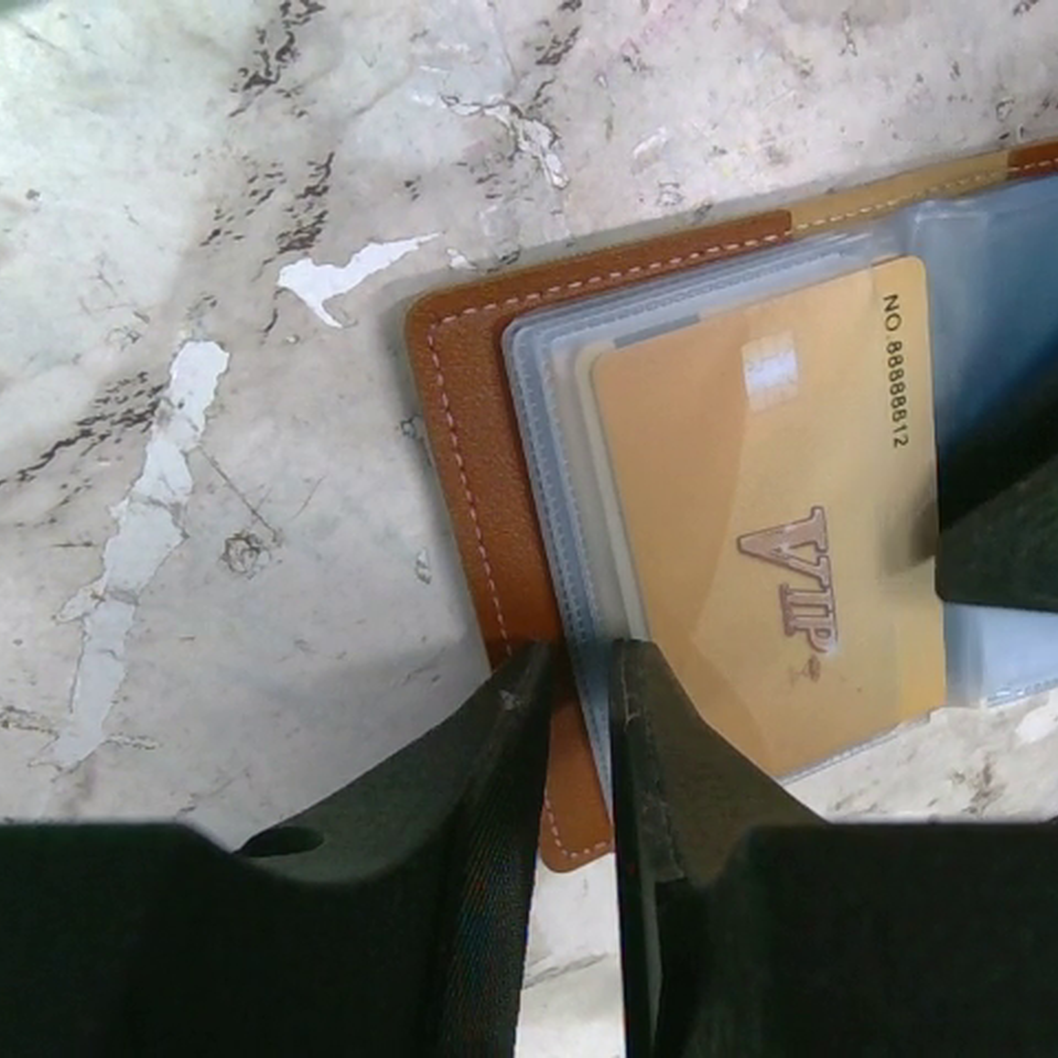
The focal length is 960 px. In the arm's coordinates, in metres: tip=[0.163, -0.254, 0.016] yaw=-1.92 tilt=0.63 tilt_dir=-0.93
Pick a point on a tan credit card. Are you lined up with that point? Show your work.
Tan credit card: at (763, 406)
Where the gripper would land if lowered vertically: (576, 654)
Error right in the image ≈ 0.028 m
Error up in the image ≈ 0.039 m
Image right, in the arm's axes = (cos(yaw), sin(yaw)) = (cos(-1.92), sin(-1.92)) = (-0.342, -0.940)
Image up, in the arm's axes = (-sin(yaw), cos(yaw)) = (0.940, -0.342)
Move = error right · image right + error up · image up = 0.028 · (-0.342, -0.940) + 0.039 · (0.940, -0.342) = (0.027, -0.040) m
Goal = tip + move = (0.163, -0.254) + (0.027, -0.040) = (0.190, -0.294) m
Distance to move = √(0.027² + (-0.040)²) = 0.048 m
Lined up (within 0.02 m)? 0.048 ≥ 0.02, so no
